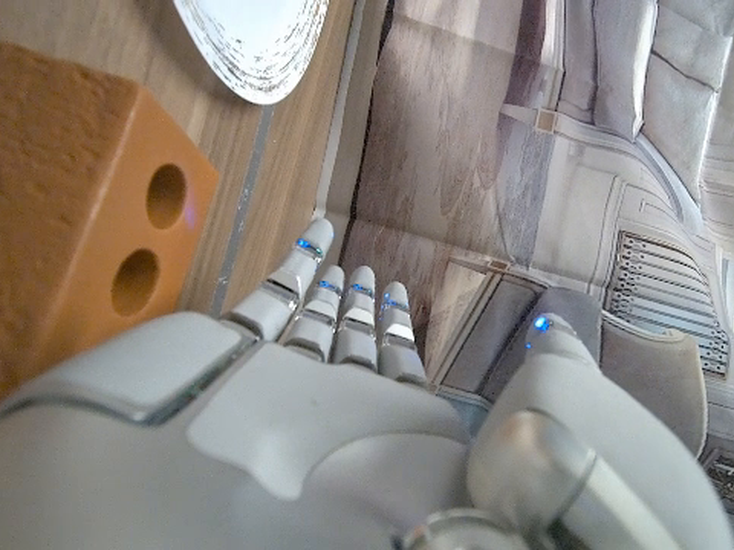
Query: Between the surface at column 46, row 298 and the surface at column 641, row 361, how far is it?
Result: 53.8 centimeters
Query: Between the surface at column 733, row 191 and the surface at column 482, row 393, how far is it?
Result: 51.2 centimeters
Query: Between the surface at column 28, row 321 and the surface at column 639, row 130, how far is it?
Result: 61.4 centimeters
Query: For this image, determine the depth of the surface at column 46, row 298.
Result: 9.2 centimeters
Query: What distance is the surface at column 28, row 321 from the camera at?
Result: 9.1 centimeters
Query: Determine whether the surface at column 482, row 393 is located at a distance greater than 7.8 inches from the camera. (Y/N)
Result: Y
